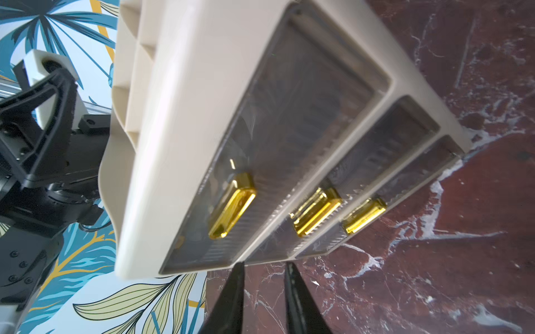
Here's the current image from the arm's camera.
If the picture were rotated 90 degrees to the right, would the drawer handle @ (322, 203) sit above or below the gold handle @ (240, 193)?
1: above
2: below
-> 2
Suppose I flip the picture like a mirror. Where does the gold handle @ (240, 193) land relative to the drawer handle @ (322, 203): left or right?
1: right
2: left
-> 1
